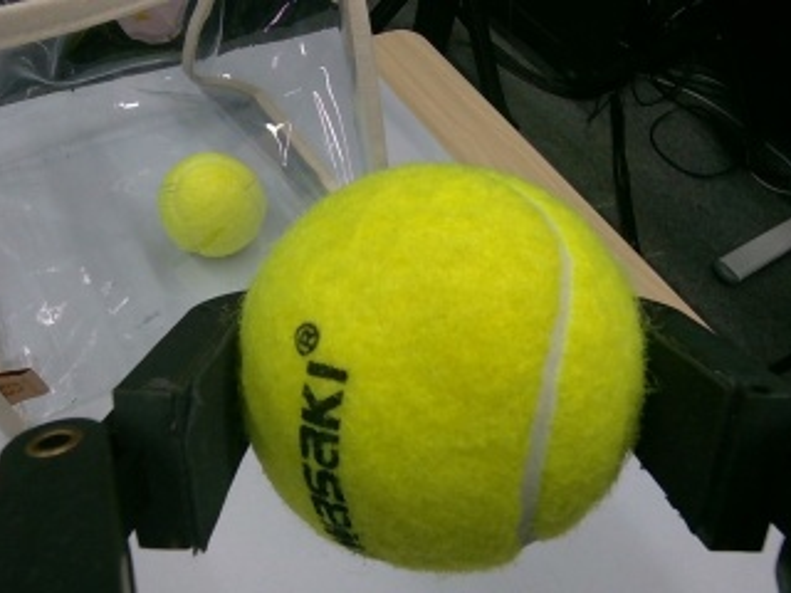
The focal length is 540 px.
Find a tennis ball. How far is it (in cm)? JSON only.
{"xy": [213, 196], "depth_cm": 32.0}
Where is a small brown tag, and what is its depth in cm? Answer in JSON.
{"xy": [21, 384], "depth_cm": 26.1}
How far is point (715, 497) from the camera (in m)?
0.071
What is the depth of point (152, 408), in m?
0.066
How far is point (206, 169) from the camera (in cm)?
32.3
